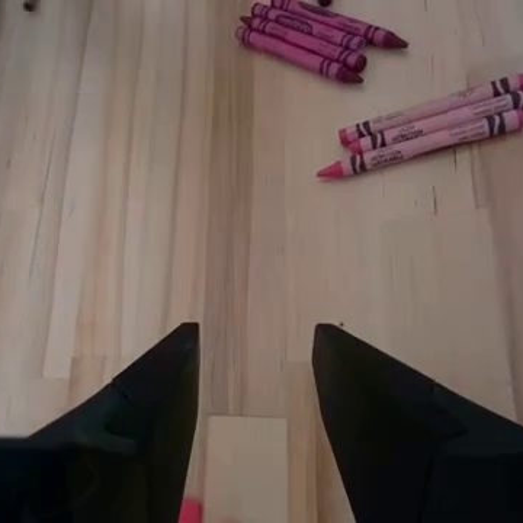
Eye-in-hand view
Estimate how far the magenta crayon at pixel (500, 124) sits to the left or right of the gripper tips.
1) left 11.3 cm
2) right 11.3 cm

2

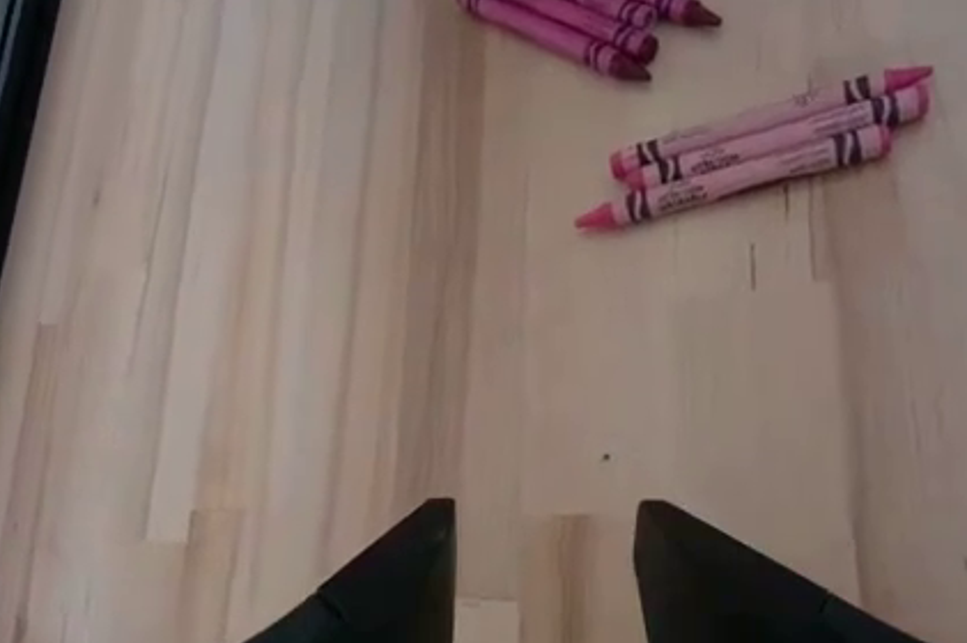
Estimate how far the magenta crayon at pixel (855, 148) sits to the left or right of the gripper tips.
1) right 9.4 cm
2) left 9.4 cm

1

